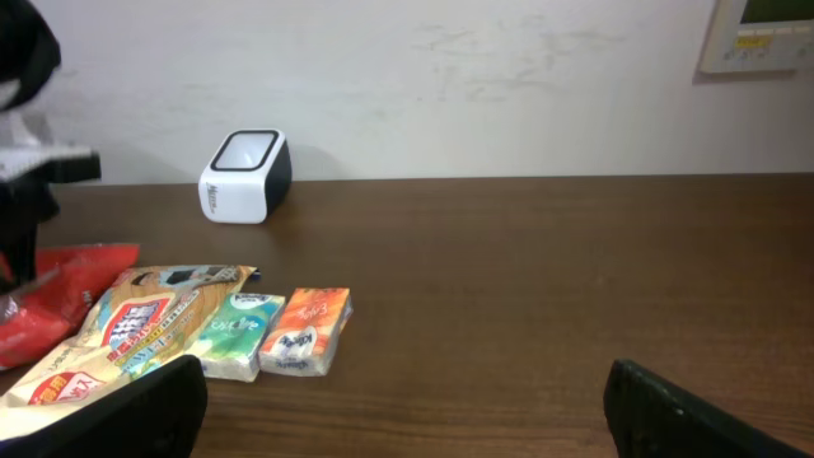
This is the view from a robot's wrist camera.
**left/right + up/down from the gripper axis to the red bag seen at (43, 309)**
You'd move 30.6 cm left and 13.6 cm down.

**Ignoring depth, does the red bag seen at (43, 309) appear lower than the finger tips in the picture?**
No.

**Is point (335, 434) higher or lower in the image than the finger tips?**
In the image, point (335, 434) appears lower than the finger tips.

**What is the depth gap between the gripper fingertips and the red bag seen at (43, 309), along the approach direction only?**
Estimated 21.2 cm.

